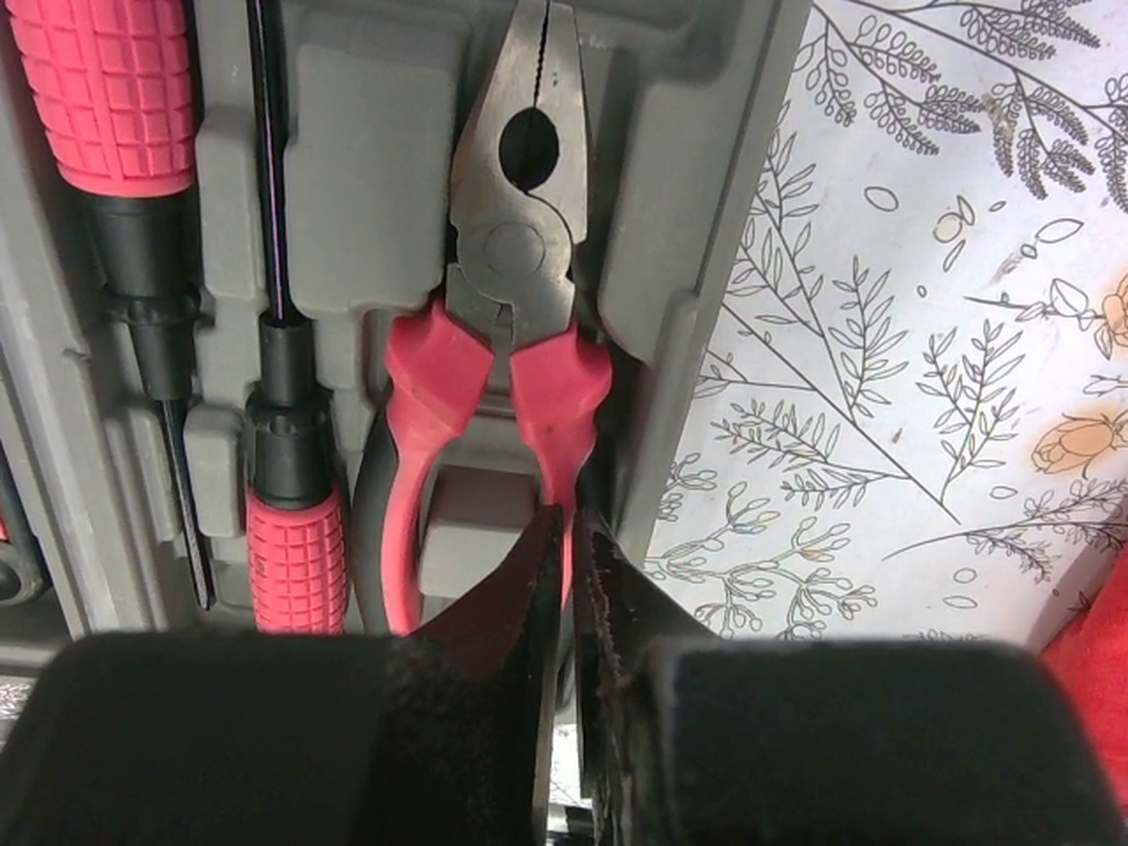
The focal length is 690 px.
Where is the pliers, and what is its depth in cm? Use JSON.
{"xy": [519, 168], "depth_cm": 11.7}
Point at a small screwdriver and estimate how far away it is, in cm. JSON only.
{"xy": [103, 60], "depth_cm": 10.1}
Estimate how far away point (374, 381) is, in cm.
14.6
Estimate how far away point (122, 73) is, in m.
0.10
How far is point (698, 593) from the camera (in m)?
0.20
